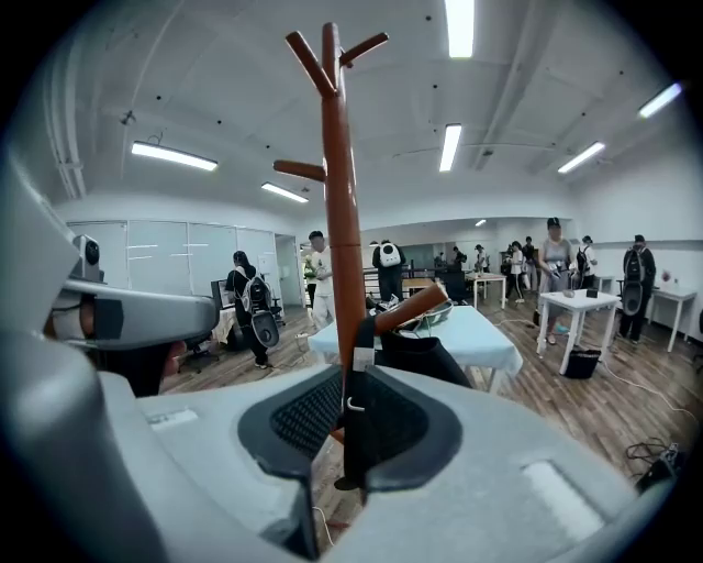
Of the point at (503, 323) and the point at (445, 174), nearest the camera position is the point at (503, 323).
Weighing the point at (453, 155) against the point at (459, 216) for camera distance, the nearer is the point at (453, 155).
Between the point at (224, 324) and the point at (200, 243), the one that comes first in depth is the point at (224, 324).
The point at (286, 280) appears at a camera distance of 4.61 meters.
